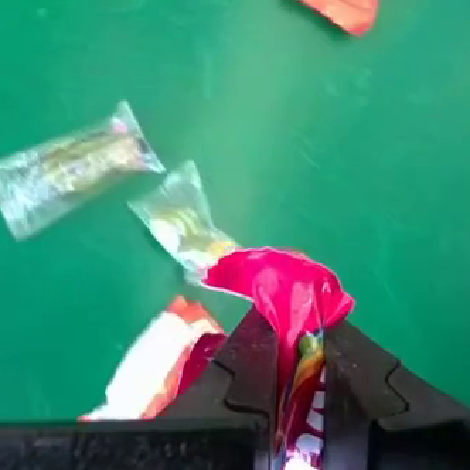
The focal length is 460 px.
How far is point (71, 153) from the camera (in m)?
0.222
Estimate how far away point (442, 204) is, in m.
0.296
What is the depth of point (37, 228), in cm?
21.7
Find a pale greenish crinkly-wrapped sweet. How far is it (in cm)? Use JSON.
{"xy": [40, 181], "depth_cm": 21.7}
